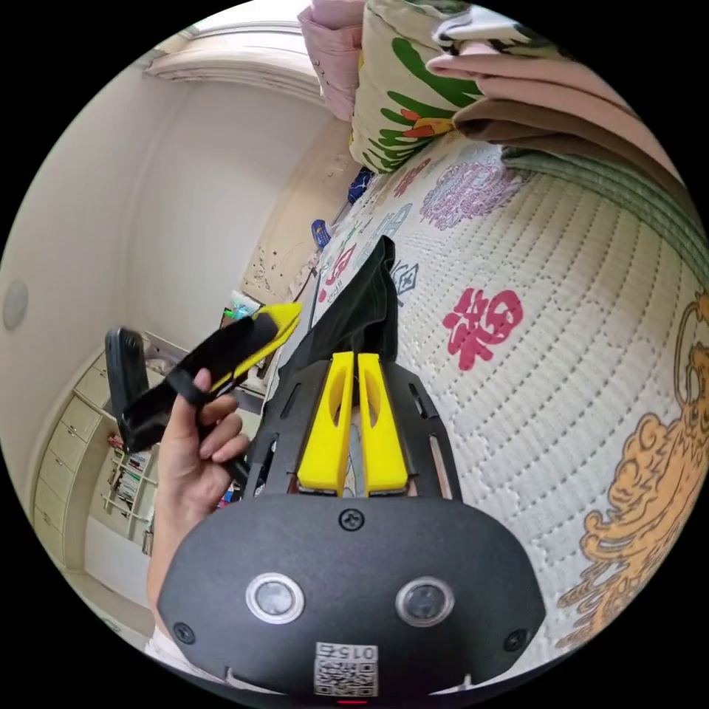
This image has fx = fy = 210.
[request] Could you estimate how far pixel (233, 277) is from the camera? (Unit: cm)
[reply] about 262.5 centimetres
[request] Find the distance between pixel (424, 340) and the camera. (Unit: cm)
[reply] about 19.3 centimetres
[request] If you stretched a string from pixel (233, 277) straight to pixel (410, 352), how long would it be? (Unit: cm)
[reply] about 326.7 centimetres
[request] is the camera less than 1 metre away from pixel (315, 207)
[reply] no
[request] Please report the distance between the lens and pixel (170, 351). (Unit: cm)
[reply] about 315.6 centimetres
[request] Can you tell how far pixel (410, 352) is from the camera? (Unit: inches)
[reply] about 8.1 inches
